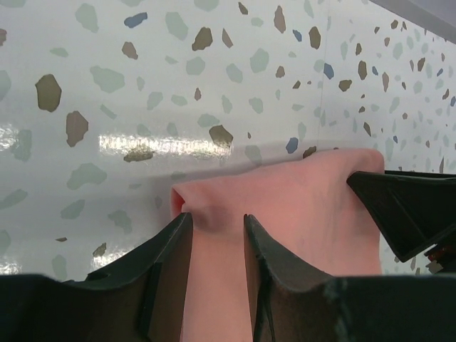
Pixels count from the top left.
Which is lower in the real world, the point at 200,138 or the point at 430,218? the point at 200,138
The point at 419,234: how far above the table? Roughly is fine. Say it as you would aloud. nine centimetres
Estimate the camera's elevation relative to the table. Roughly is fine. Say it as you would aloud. nineteen centimetres
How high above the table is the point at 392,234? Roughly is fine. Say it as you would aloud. seven centimetres
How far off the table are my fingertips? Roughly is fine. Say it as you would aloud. six centimetres
